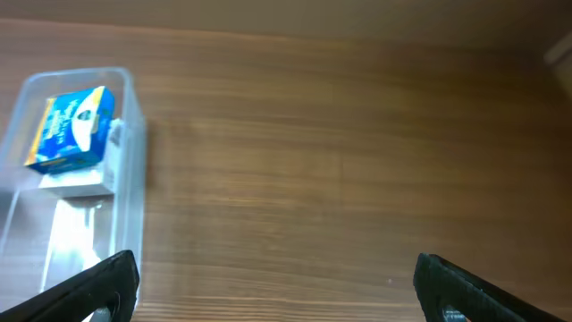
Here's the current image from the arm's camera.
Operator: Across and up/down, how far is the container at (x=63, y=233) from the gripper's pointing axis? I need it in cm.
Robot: The in-plane displacement from the gripper axis to the container at (x=63, y=233) amounts to 28.6 cm left and 16.9 cm down.
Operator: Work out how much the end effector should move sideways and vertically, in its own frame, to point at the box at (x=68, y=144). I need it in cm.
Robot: The in-plane displacement from the gripper axis to the box at (x=68, y=144) amounts to 26.0 cm left and 5.5 cm down.
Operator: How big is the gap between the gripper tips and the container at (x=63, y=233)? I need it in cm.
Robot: 40.0 cm from the fingertips.
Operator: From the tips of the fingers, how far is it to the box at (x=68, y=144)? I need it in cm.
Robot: The fingertips are 36.3 cm from the box at (x=68, y=144).
